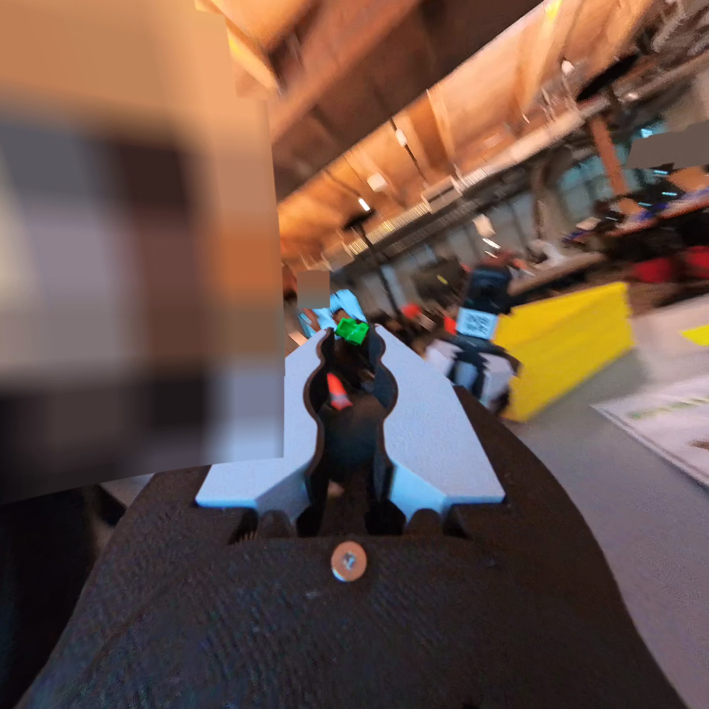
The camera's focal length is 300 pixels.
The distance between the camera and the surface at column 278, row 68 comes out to 106.8 inches.
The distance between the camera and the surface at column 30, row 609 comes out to 7.8 inches.
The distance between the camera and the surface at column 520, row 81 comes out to 175.2 inches.
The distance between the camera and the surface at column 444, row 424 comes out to 3.2 inches.
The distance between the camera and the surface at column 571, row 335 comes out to 16.8 inches.
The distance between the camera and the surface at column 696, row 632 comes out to 5.8 inches.
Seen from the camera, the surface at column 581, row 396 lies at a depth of 15.8 inches.
